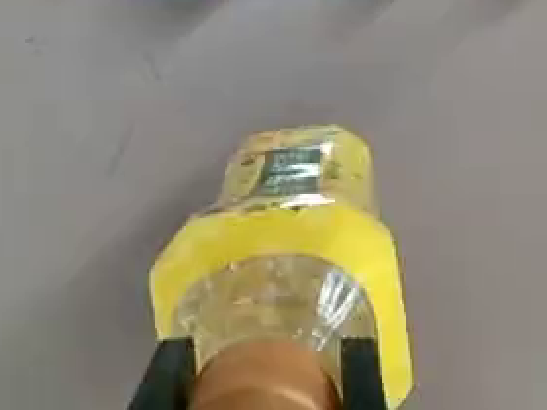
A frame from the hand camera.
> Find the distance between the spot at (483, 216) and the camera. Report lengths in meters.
0.647
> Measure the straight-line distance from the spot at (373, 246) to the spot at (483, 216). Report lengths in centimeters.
48.2
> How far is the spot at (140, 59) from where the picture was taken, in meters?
0.601
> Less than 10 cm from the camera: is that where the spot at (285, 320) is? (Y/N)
N.
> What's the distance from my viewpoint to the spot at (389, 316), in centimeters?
18.8
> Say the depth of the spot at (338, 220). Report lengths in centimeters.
19.0
